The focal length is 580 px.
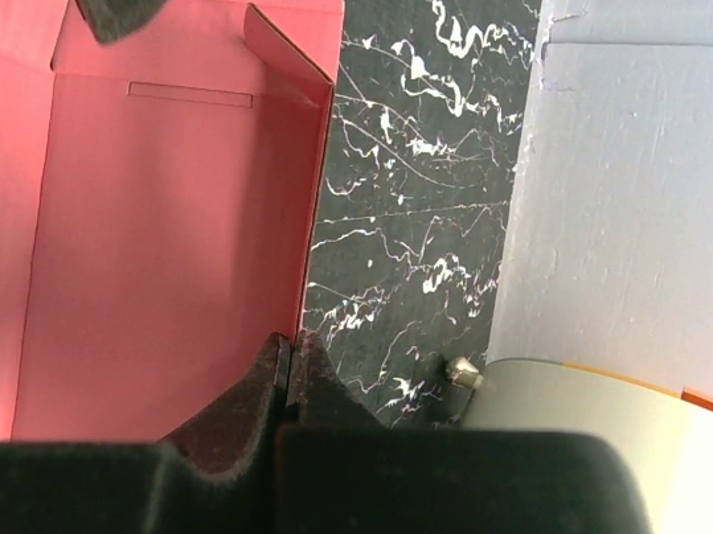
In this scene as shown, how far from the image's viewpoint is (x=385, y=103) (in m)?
0.326

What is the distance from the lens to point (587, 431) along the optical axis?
0.408 m

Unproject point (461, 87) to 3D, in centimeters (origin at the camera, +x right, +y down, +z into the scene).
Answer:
(7.4, -12.8, 41.6)

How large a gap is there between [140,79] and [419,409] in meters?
0.377

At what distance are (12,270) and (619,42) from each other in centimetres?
56.1

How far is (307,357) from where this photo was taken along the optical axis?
0.119 meters

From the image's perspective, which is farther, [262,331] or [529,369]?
[529,369]

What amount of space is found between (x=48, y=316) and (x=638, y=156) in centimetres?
54.0

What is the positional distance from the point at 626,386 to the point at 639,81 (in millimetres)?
296

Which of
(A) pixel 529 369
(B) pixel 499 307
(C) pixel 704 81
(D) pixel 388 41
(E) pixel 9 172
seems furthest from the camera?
(B) pixel 499 307

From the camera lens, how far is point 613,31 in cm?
54.9

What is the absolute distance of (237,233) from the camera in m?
0.154

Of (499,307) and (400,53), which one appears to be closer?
(400,53)

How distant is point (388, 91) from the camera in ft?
1.068

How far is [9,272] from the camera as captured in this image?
151 millimetres

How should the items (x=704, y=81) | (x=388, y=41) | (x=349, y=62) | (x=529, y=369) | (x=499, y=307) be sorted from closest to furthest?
1. (x=349, y=62)
2. (x=388, y=41)
3. (x=529, y=369)
4. (x=704, y=81)
5. (x=499, y=307)

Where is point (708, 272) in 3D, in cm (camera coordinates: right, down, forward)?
(31.7, 0.6, 53.4)

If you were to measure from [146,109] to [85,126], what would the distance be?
0.060 ft

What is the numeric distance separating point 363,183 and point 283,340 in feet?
0.649

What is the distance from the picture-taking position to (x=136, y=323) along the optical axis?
155 mm

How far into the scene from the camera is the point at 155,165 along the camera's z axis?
0.155 meters

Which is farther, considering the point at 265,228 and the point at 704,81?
the point at 704,81

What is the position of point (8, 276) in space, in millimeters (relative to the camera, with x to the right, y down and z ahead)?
(-96, 3, 151)
